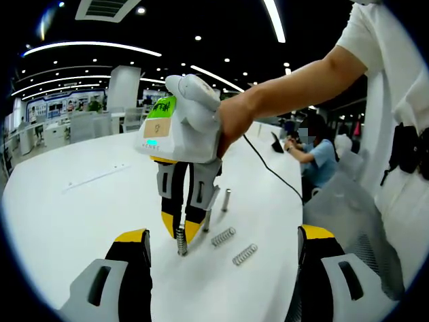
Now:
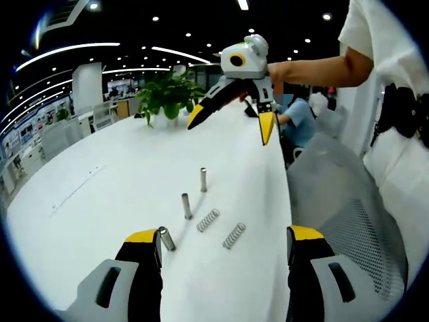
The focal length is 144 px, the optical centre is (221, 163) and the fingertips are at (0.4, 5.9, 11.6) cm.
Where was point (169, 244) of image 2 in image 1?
[182, 249]
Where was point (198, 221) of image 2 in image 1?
[214, 236]
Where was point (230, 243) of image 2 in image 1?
[241, 261]
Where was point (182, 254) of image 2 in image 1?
[193, 261]
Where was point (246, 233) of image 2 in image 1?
[257, 254]
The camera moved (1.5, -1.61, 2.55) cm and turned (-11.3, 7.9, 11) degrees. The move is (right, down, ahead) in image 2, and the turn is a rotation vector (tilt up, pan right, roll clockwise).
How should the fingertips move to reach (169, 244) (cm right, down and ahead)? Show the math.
Same point in image 1: (182, 249)
Lens distortion: significant, but it mostly cancels in the depth
With the camera's turn undone = (182, 249) rotated by (11.3, -7.9, -11) degrees = (179, 224)
Parallax in y = 224 - 244 = -20 px
Pixels from centre = 224 - 163 = 61 px
Depth = (focal length * move down - pixels from centre * move ahead) / parallax = (144 * (-1.61) - 61 * 2.55) / (-20) = (-231.84 - 155.55) / (-20) = -387.39 / (-20) = 19.4 cm
Right of the camera ~ -8.3 cm
Down from the camera ~ 13.0 cm
From the fingertips = (right, down, depth) - fingertips = (-8.3, 13.0, 19.4) - (0.4, 5.9, 11.6) = (-8.7, 7.1, 7.8) cm
Is that point where the fingertips would close? no
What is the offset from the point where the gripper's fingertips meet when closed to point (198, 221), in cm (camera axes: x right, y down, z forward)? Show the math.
Same point in image 1: (214, 236)
Lens distortion: too large to triangulate
Depth ~ 25.3 cm
Right of the camera ~ -4.2 cm
Down from the camera ~ 10.9 cm
From the fingertips = (right, down, depth) - fingertips = (-4.2, 10.9, 25.3) - (0.4, 5.9, 11.6) = (-4.6, 5.0, 13.7) cm
Is that point where the fingertips would close? no
